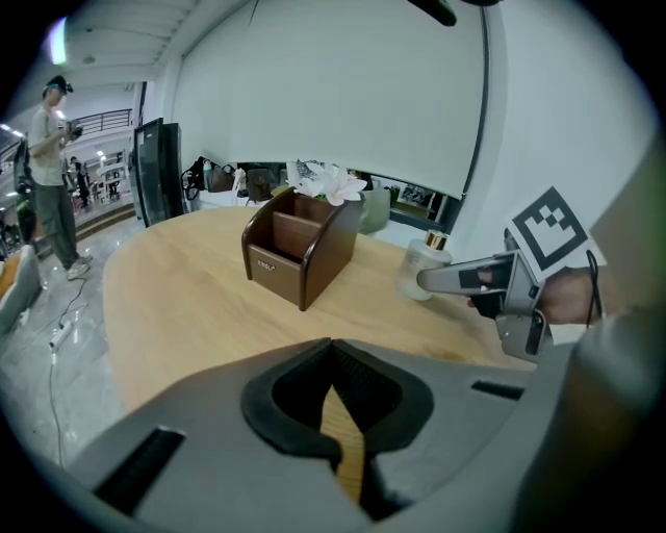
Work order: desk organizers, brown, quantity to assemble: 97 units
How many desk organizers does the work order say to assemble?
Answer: 97 units
In this image, is the spot at (301, 247) over 10 centimetres away from the camera?
Answer: yes
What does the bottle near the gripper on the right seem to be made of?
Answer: It seems to be made of clear or frosted glass, with a shiny gold-coloured top.
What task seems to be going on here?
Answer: Someone seems to be using a hand-held gripper to grasp or move an item on the right.
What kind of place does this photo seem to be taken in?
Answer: It seems to be a bright indoor workspace with white walls and a shiny pale floor.
